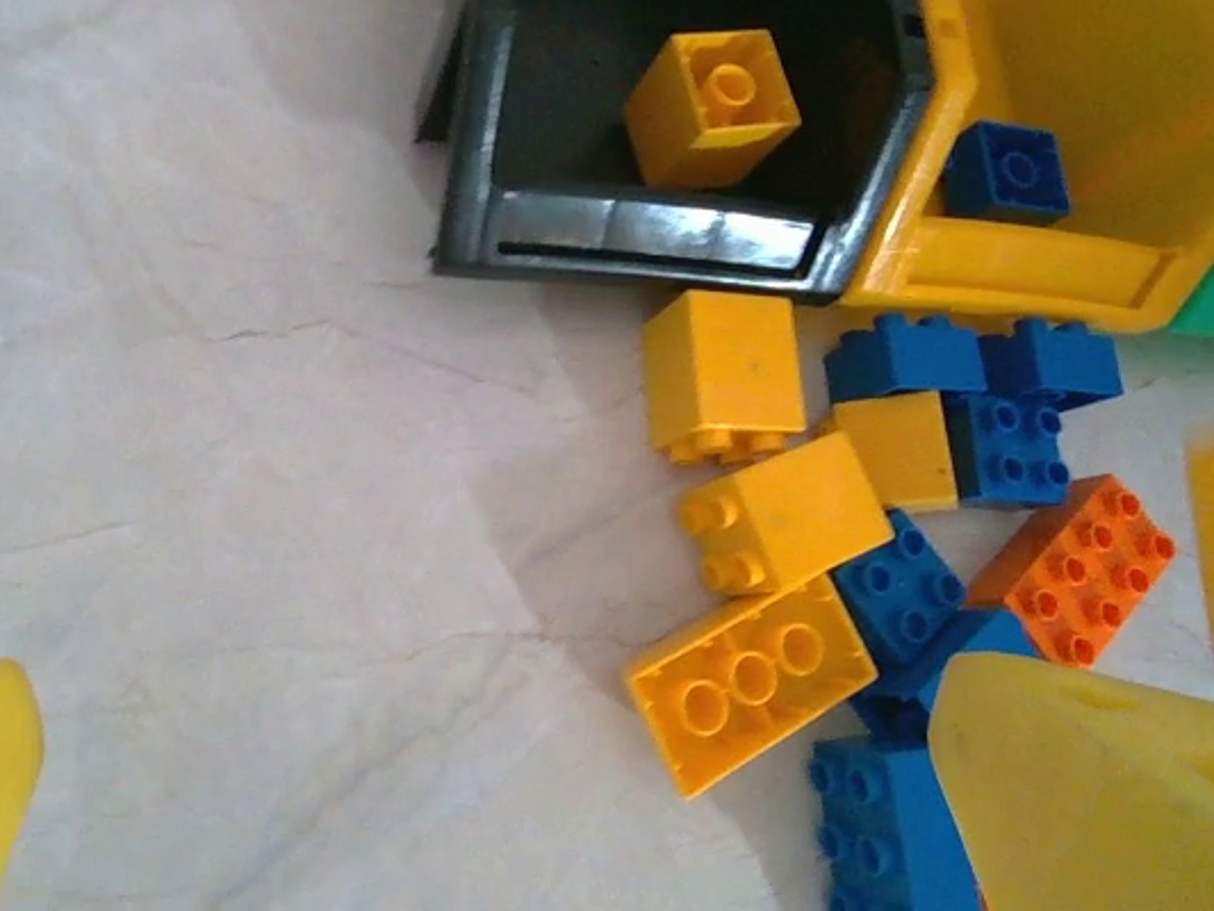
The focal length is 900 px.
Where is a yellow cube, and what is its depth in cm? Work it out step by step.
Pixel: (714, 108)
Endpoints: (626, 130), (789, 85)
Apparent size = √((789 − 626)² + (130 − 85)²) = 169 px
Actual size ≈ 5.0 cm
Depth = focal length × actual size ÷ apparent size = 900 × 5.0 ÷ 169 = 26.6 cm
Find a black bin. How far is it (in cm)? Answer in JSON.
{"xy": [627, 240], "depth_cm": 23.9}
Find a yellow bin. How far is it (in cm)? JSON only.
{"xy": [1037, 285], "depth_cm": 26.9}
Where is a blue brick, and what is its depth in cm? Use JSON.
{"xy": [1005, 171], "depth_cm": 29.6}
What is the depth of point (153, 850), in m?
0.201
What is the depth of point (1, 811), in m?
0.087
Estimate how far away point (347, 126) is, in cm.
26.7
